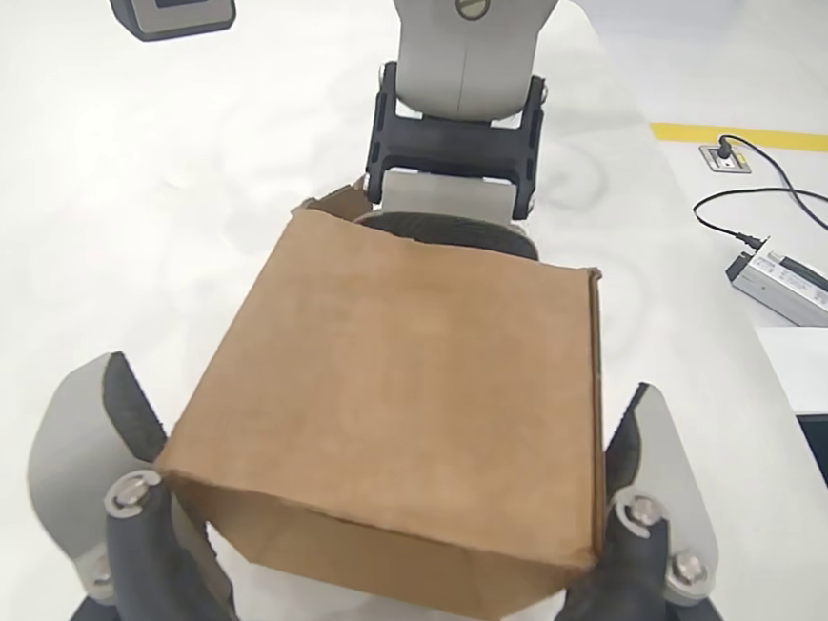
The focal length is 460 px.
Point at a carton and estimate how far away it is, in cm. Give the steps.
Position in the image: (403, 388)
Edges: (206, 369), (602, 460)
Apparent size = √((602 - 206)² + (460 - 369)²) = 406 px
Actual size ≈ 8.3 cm
Depth = focal length · actual size / apparent size = 460 · 8.3 / 406 = 9.4 cm
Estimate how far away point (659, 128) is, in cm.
137.8
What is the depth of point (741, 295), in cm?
100.9
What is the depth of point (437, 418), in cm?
9.1
